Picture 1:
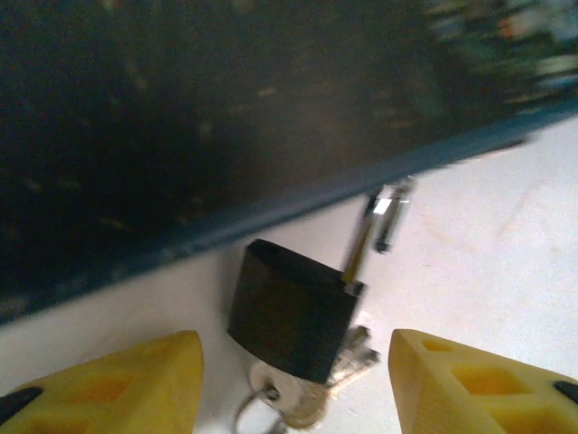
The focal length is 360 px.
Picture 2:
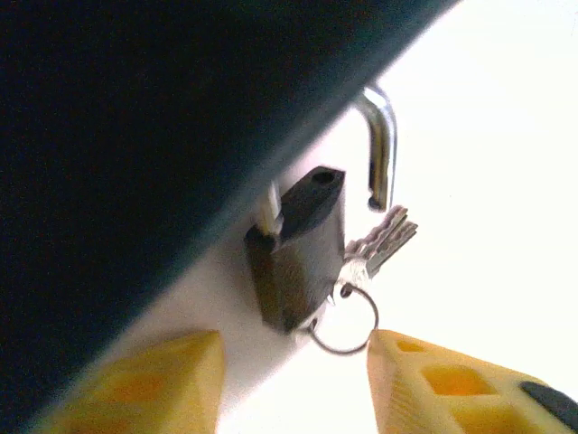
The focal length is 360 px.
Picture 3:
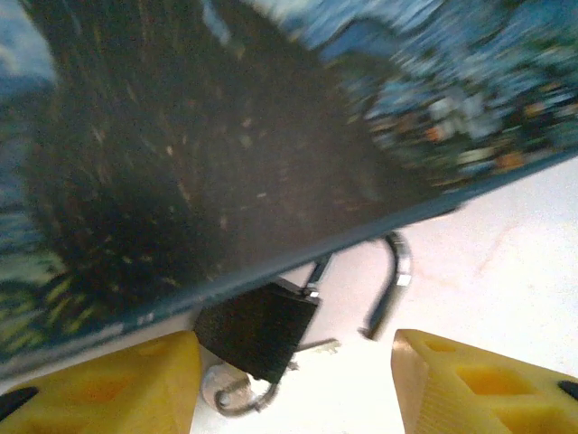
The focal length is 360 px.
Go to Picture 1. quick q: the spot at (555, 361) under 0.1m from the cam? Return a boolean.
False

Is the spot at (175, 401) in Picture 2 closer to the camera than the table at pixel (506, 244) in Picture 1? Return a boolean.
True

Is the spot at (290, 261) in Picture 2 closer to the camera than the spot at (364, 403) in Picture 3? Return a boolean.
True

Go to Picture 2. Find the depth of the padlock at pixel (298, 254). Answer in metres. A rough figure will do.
0.08m.

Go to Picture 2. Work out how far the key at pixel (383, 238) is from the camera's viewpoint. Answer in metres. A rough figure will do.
0.12m.

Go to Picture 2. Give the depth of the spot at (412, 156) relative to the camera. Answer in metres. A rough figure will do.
0.12m.

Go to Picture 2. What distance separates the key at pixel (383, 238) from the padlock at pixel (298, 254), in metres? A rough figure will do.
0.05m.

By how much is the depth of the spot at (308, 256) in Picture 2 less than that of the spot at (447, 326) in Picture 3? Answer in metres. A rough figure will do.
0.08m.

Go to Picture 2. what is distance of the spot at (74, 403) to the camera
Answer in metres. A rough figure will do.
0.06m.

